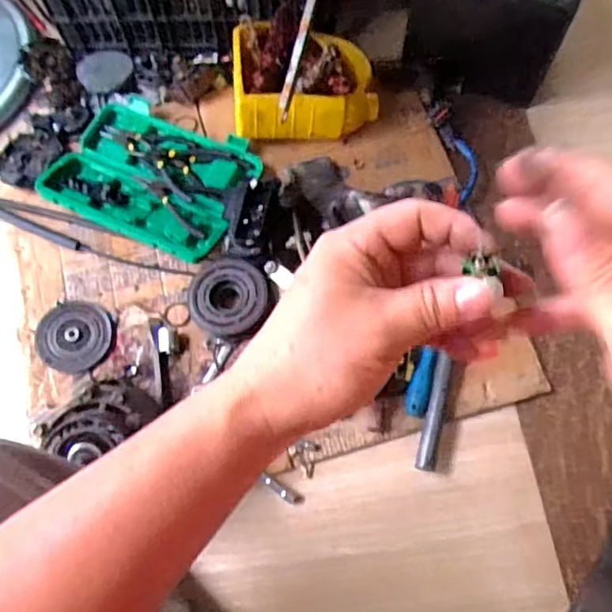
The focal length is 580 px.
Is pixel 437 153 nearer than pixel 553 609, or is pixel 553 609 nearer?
pixel 553 609

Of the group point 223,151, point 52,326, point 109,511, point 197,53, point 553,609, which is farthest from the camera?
point 197,53

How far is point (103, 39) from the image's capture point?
107.0 cm

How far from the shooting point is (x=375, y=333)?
0.241 metres

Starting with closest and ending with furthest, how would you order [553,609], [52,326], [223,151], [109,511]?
[109,511] → [553,609] → [52,326] → [223,151]

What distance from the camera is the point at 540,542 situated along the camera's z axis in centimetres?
72.2

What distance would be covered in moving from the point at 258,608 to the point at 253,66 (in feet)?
2.546

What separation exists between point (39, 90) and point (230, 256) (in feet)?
1.685

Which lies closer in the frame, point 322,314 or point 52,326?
point 322,314

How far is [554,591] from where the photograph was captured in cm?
70.2

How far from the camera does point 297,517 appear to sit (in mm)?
744

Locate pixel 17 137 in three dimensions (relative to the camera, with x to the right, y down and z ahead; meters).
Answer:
(-0.512, -0.298, 1.028)

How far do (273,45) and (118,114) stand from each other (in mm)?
296

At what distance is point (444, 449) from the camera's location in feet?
2.517

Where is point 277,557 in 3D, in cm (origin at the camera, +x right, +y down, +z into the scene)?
(-3.6, 31.4, 72.7)

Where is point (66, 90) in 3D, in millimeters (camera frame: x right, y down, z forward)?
(-424, -381, 1025)

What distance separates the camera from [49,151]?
98.4 centimetres

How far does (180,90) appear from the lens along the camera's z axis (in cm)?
101.7

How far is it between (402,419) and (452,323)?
21.29 inches

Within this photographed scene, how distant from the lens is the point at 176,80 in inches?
39.59

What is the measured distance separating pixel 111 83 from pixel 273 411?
0.968 metres

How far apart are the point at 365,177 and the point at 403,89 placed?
0.673 ft
